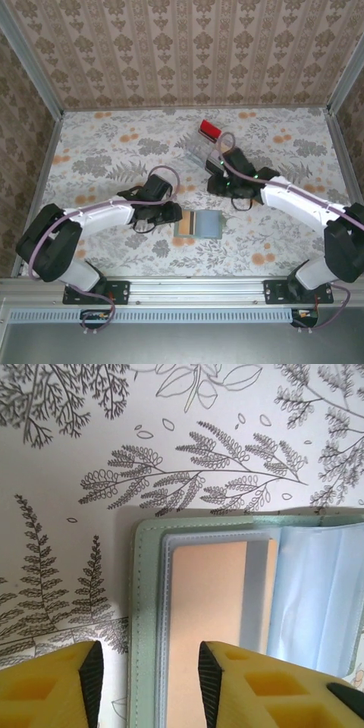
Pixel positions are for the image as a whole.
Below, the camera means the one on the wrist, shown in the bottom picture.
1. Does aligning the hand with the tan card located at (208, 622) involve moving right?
yes
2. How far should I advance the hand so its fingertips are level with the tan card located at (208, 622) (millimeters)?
Still 30 millimeters.
